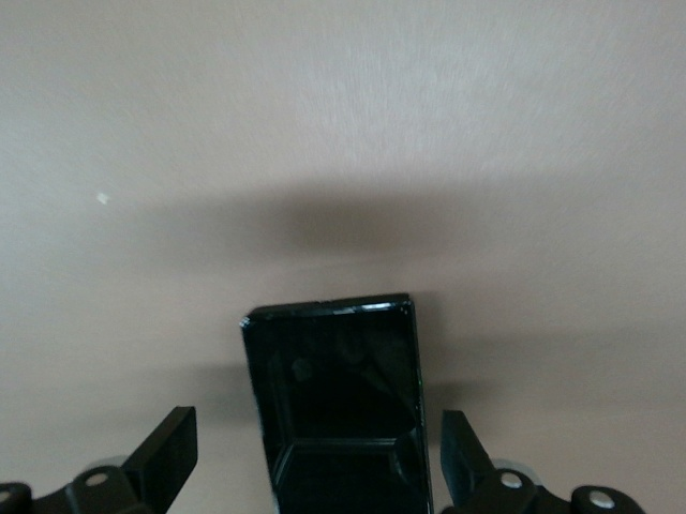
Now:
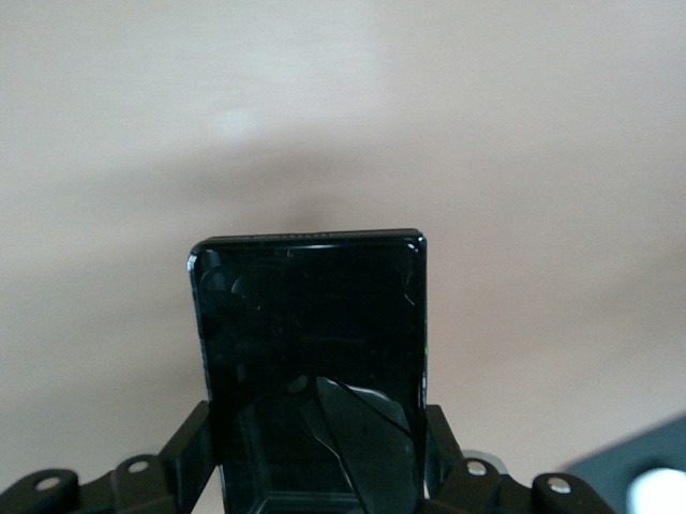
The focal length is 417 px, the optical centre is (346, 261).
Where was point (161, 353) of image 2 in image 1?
[576, 379]
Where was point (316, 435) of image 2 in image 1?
moved
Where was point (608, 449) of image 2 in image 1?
out of view
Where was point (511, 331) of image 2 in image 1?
out of view
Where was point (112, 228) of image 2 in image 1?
[573, 152]
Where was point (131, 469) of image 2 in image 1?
on the gripper
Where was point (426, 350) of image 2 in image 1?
moved
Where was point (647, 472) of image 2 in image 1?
out of view
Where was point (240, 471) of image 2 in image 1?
moved
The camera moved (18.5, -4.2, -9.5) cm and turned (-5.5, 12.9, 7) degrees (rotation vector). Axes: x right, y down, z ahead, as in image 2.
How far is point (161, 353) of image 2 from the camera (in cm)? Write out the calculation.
Same point in image 1: (576, 379)
Lens distortion: small
With the camera's turn undone = (576, 379) rotated by (5.5, -12.9, -7) degrees = (471, 308)
Parallax in x = 471 − 161 = 310 px
Pixels from centre = 471 − 346 = 125 px
Depth = (focal length × move right − pixels from centre × move ahead) / parallax = (417 × 18.5 − 125 × (-9.5)) / 310 = (7714.5 − (-1187.5)) / 310 = 8902 / 310 = 28.7 cm
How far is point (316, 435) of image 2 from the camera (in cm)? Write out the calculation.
Same point in image 1: it moved, so can't triangulate
Depth ≈ 13.5 cm
